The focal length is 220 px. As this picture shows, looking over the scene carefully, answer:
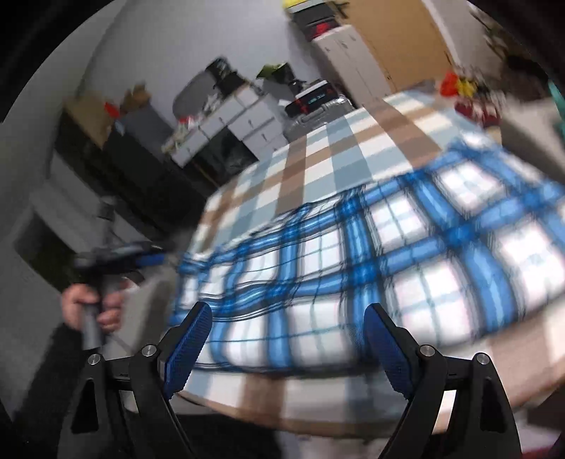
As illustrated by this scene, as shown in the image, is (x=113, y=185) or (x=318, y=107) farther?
(x=113, y=185)

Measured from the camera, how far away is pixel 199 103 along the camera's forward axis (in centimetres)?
147.7

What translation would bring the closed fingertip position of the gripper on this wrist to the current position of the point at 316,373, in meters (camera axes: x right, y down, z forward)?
(0.023, 0.087, 0.055)

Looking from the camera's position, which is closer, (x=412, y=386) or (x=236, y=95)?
(x=412, y=386)

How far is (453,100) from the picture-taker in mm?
897

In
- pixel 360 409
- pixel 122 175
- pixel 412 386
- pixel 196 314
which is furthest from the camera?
pixel 122 175

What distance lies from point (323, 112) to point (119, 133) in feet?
5.35

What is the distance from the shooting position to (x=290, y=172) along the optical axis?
0.49m

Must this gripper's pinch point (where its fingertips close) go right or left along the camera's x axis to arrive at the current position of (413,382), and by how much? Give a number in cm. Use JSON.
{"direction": "right", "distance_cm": 4.1}

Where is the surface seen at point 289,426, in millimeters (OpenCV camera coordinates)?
(-2, 176, 159)

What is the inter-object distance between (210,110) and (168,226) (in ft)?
4.43

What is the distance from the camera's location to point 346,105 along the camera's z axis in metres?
1.03

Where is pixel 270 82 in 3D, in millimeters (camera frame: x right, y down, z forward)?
(-158, -1249, 1357)

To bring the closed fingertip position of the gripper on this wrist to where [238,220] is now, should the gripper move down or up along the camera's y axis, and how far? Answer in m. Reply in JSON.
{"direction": "up", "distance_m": 0.089}

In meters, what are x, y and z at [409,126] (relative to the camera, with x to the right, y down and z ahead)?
(0.227, -0.226, 0.333)

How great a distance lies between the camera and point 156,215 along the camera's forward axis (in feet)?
6.63

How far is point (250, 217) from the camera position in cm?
45.7

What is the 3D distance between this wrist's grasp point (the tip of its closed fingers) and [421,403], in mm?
94

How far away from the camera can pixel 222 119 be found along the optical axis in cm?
132.3

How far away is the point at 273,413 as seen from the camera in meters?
0.18

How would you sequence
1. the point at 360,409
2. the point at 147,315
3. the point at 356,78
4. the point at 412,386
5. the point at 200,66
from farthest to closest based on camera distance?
the point at 200,66 > the point at 356,78 > the point at 147,315 > the point at 360,409 > the point at 412,386

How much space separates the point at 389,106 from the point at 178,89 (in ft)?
6.27

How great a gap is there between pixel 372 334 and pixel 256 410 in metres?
0.18

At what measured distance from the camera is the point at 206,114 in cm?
136.3

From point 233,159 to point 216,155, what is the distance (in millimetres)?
232

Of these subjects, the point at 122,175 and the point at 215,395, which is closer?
the point at 215,395

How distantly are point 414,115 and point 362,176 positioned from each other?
0.21 meters
